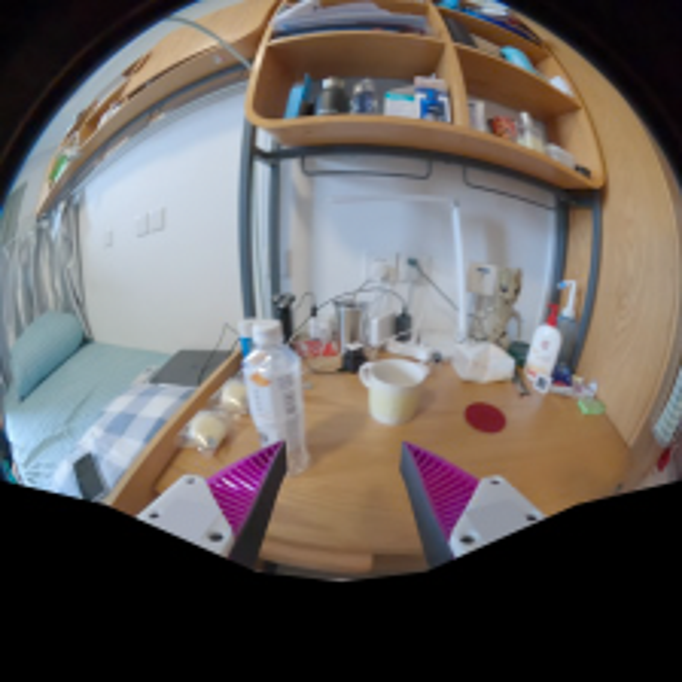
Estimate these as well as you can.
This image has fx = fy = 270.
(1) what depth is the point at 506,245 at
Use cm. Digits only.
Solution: 69.2
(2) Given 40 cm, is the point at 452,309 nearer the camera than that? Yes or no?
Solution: No
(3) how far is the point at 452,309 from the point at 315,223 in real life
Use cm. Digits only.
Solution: 49.6
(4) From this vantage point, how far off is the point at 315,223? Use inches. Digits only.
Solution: 29.5
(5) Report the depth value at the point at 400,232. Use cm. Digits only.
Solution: 73.1
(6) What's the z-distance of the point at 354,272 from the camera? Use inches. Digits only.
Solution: 31.0
